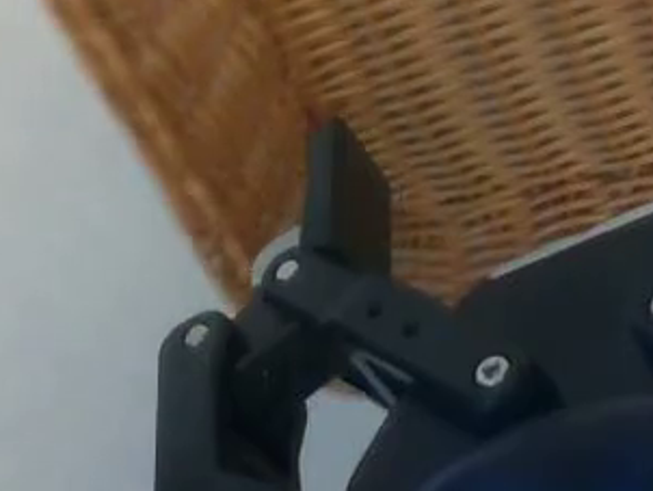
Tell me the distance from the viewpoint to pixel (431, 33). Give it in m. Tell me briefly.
Pixel (431, 33) sits 0.381 m from the camera.
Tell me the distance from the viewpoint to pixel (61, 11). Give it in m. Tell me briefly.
Pixel (61, 11) sits 0.333 m from the camera.
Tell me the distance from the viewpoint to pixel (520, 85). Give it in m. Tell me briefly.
Pixel (520, 85) sits 0.389 m from the camera.
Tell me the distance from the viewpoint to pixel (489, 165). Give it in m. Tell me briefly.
Pixel (489, 165) sits 0.407 m from the camera.
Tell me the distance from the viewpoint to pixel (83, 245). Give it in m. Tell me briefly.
Pixel (83, 245) sits 0.471 m from the camera.
